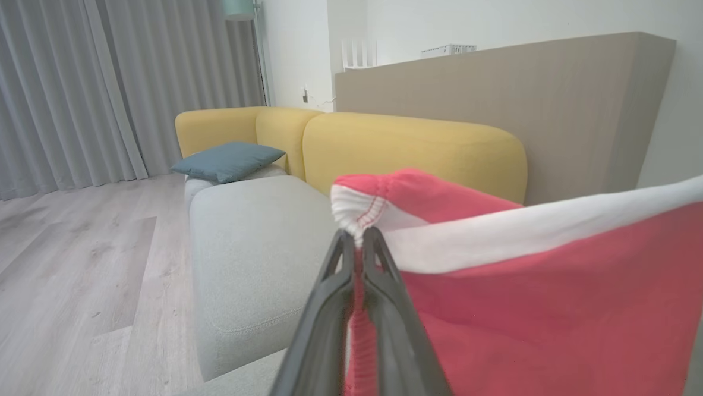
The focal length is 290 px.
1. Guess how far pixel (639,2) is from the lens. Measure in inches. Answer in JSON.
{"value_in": 29.2}
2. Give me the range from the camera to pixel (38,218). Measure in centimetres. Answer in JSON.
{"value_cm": 216.0}
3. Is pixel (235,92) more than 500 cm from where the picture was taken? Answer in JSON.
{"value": false}
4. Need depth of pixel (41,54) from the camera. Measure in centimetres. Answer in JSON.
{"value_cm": 255.9}
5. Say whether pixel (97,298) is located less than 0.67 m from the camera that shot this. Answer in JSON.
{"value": false}
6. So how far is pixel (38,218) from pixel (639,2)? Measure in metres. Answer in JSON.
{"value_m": 3.562}
